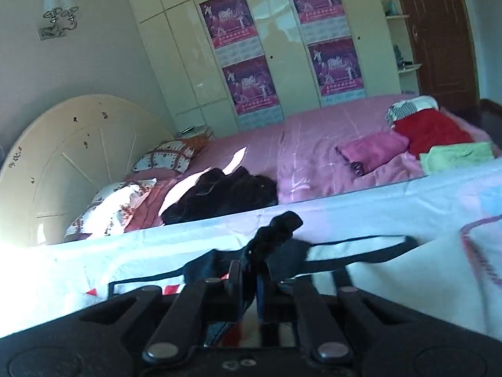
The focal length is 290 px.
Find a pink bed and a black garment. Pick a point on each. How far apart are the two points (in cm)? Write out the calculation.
Pink bed: pixel (315, 145), depth ≈ 123.1 cm
Black garment: pixel (221, 191), depth ≈ 96.1 cm
Offset in the image plane ≈ 43.1 cm
Depth offset = 123.1 - 96.1 = 27.0 cm
Total distance = √(offset in the image plane² + depth offset²) = √(43.1² + 27.0²) = 50.9 cm
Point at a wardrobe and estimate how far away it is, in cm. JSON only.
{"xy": [276, 33], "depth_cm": 208.9}
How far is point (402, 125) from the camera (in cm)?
109.7
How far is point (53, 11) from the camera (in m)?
1.078
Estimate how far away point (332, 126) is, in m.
1.426
